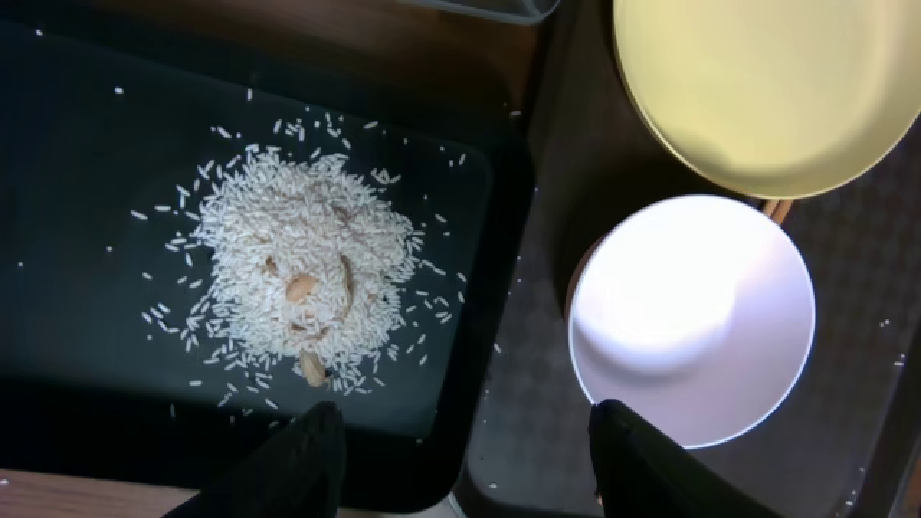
The smooth round yellow plate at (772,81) lies roughly 26.6 cm from the fingertips.
